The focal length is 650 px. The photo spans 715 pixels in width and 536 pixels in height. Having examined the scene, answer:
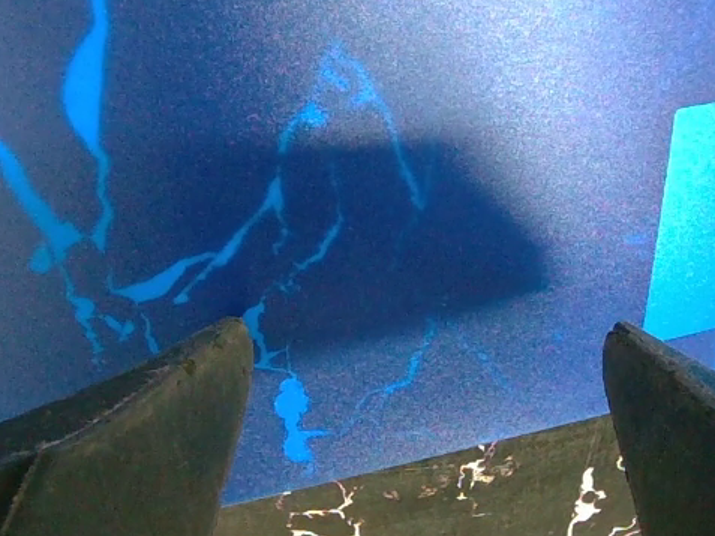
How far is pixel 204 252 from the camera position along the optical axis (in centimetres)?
14.4

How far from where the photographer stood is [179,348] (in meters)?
0.128

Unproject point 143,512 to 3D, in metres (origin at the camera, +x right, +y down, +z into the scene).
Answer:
(-0.031, 0.036, 0.101)

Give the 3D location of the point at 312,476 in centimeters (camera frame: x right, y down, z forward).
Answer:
(-1.2, 5.8, 18.3)

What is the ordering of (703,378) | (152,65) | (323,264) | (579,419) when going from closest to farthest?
(703,378)
(152,65)
(323,264)
(579,419)

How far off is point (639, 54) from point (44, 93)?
0.121 m

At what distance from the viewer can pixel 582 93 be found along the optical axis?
0.459 ft

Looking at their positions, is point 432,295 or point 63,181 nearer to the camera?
point 63,181

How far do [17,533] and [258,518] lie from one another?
4.86 inches

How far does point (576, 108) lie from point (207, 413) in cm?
10.1

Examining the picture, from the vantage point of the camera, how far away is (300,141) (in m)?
0.135

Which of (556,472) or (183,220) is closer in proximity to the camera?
(183,220)

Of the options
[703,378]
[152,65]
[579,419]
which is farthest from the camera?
[579,419]

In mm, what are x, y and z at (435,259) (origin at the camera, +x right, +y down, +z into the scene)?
(19, -2, 155)

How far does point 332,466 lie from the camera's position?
18.3 cm

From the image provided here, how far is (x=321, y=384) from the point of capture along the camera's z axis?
168 mm

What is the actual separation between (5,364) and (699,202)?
0.170 metres

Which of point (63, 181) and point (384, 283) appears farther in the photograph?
point (384, 283)

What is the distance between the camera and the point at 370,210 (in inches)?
5.73

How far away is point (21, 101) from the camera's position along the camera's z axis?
0.123 meters

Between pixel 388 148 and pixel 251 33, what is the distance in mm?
36

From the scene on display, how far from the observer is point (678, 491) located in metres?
0.099

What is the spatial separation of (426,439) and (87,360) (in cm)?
9.0
